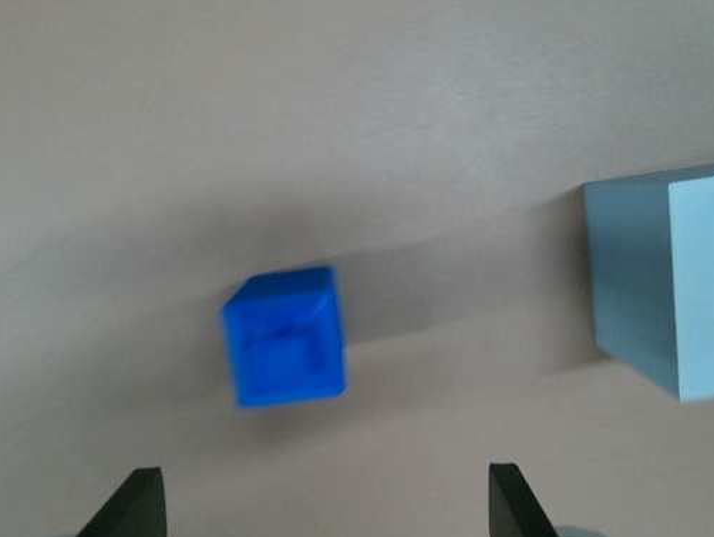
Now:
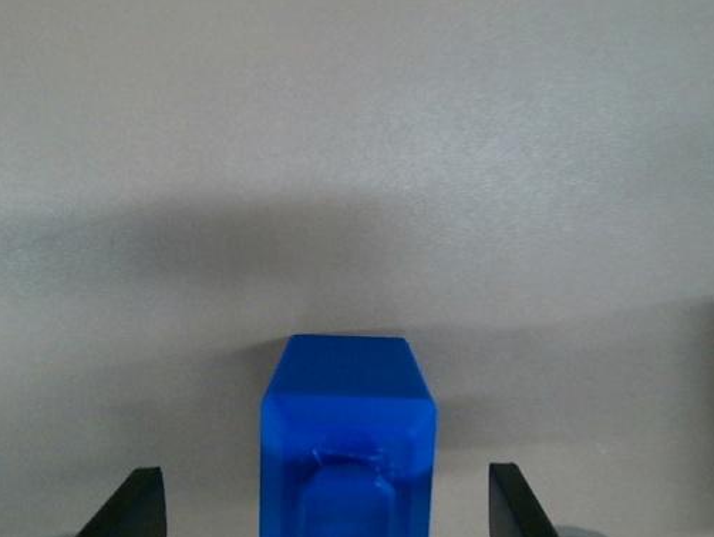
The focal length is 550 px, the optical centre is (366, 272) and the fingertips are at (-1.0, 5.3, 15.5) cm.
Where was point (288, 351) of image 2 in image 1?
[245, 285]
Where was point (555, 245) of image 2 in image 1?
[424, 181]
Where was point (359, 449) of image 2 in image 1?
[286, 325]
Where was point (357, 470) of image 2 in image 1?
[284, 336]
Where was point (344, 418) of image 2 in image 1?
[274, 308]
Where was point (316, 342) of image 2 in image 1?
[265, 277]
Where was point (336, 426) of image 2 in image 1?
[272, 316]
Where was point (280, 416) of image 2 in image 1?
[235, 317]
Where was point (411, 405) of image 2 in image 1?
[318, 293]
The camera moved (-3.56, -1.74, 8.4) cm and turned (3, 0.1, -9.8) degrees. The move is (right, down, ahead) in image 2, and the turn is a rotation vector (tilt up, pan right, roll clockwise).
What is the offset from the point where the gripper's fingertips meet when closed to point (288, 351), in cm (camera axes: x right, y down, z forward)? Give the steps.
In image 1: (245, 285)
Lens distortion: small
With the camera's turn undone = (245, 285) rotated by (-3, -0.1, 9.8) degrees = (241, 293)
Disparity in y = 293 - 351 = -58 px
Pixels from centre = 293 - 272 = 21 px
Depth = (focal length * move down - pixels from centre * move ahead) / disparity = (550 * (-1.74) - 21 * 8.4) / (-58) = (-957 - 176.4) / (-58) = -1133.4 / (-58) = 19.5 cm
Right of the camera = (x - centre x) * depth / focal length = (288 - 366) * 19.5 / 550 = -2.8 cm
Down from the camera = (y - centre y) * depth / focal length = (351 - 272) * 19.5 / 550 = 2.8 cm
From the fingertips = (right, down, depth) - fingertips = (-2.8, 2.8, 19.5) - (-1.0, 5.3, 15.5) = (-1.8, -2.5, 4.0) cm
If I closed now, would that point be between the fingertips? no
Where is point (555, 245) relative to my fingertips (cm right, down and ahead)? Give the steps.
In image 1: (424, 181)
Lens distortion: small
With the camera's turn undone = (424, 181) rotated by (-3, -0.1, 9.8) degrees = (435, 221)
Disparity in x = 435 - 555 = -120 px
Pixels from centre = 435 - 366 = 69 px
Depth = (focal length * move right - pixels from centre * move ahead) / disparity = (550 * (-3.56) - 69 * 8.4) / (-120) = (-1958 - 579.6) / (-120) = -2537.6 / (-120) = 21.1 cm
Right of the camera = (x - centre x) * depth / focal length = (555 - 366) * 21.1 / 550 = 7.3 cm
Down from the camera = (y - centre y) * depth / focal length = (245 - 272) * 21.1 / 550 = -1.0 cm
From the fingertips = (right, down, depth) - fingertips = (7.3, -1.0, 21.1) - (-1.0, 5.3, 15.5) = (8.3, -6.3, 5.6) cm
If I closed now, would that point be between the fingertips? no
